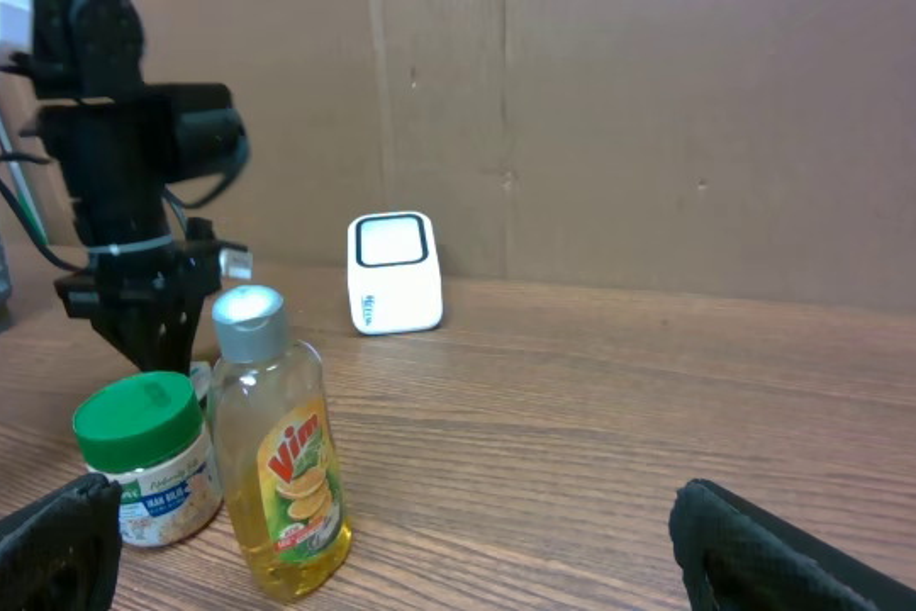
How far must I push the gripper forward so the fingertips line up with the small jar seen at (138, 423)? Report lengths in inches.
6.8 inches

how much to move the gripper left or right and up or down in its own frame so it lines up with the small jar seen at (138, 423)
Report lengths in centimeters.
left by 15.0 centimeters, down by 11.3 centimeters

